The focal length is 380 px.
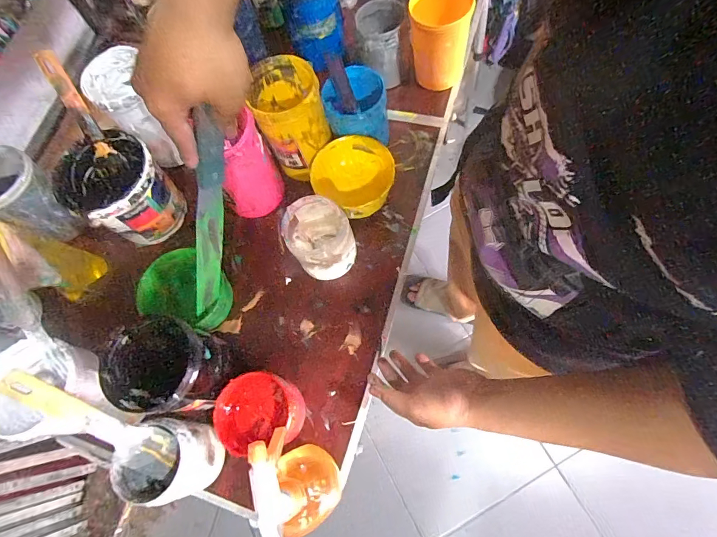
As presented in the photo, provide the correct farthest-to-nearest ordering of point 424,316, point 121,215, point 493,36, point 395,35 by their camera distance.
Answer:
point 493,36
point 424,316
point 395,35
point 121,215

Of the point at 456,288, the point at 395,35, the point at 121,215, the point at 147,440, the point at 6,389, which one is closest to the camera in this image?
the point at 6,389

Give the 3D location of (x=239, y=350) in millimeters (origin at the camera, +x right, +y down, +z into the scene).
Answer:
(-159, 111, 517)

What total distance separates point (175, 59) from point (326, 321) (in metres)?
0.355

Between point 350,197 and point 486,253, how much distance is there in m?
0.256

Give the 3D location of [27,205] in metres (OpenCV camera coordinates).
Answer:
(-0.457, -0.088, 0.530)

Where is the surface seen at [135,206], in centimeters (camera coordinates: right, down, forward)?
(-29.5, -8.2, 50.9)

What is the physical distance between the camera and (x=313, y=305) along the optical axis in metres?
0.536

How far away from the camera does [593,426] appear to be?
0.304 meters

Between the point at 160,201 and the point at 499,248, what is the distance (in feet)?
1.552

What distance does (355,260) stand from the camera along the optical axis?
546 millimetres

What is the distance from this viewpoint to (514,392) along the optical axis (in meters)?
0.338

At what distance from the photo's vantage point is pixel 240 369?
504 mm

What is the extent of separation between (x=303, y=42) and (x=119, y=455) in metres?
0.610

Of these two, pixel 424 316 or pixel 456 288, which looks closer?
pixel 456 288

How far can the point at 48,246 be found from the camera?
53.0 cm

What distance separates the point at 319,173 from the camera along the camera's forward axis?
0.554m

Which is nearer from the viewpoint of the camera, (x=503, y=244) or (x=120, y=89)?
(x=503, y=244)

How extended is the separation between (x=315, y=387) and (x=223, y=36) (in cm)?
39.4

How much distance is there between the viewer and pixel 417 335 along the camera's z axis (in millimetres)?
1197

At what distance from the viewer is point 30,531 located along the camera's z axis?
859mm

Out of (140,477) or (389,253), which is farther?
(389,253)

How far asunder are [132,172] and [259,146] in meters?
0.216
